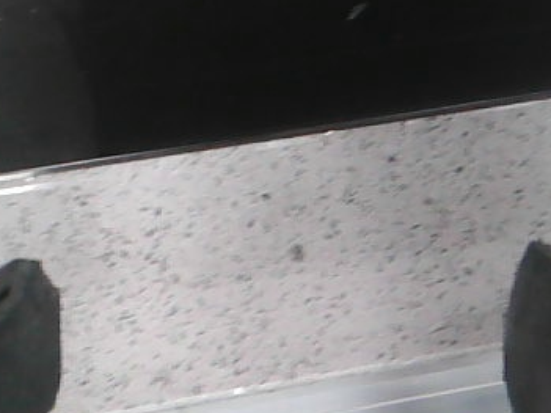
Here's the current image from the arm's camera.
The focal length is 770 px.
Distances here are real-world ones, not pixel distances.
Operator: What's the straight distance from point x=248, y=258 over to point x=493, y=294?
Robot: 8.3cm.
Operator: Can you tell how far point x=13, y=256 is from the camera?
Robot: 26.7cm.
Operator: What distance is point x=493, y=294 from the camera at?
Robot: 25.9cm.
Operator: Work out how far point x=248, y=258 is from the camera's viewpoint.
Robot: 26.5cm.
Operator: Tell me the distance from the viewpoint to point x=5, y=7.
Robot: 29.7cm.
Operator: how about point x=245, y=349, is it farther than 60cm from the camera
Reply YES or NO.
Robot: NO.
